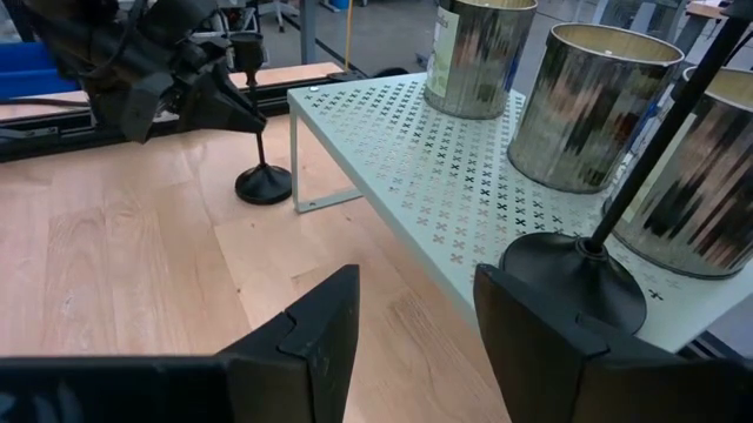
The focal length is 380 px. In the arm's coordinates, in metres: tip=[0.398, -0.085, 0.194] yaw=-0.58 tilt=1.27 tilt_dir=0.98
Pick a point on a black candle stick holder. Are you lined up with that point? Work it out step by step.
Black candle stick holder: at (260, 176)
Spot straight below the gripper: below the picture
Gap right in the picture ≈ -0.141 m
Gap up in the picture ≈ 0.295 m
Picture right, in the arm's axes = (cos(yaw), sin(yaw)) = (cos(-0.58), sin(-0.58)) = (0.836, -0.548)
Picture up, in the arm's axes = (-sin(yaw), cos(yaw)) = (0.548, 0.836)
Move = gap right × picture right + gap up × picture up = -0.141 × (0.836, -0.548) + 0.295 × (0.548, 0.836) = (0.044, 0.324) m
New position = tip + move = (0.398, -0.085) + (0.044, 0.324) = (0.442, 0.239) m
Length of the move = √(0.044² + 0.324²) = 0.327 m
Lined up (within 0.02 m)? 0.327 ≥ 0.02, so no
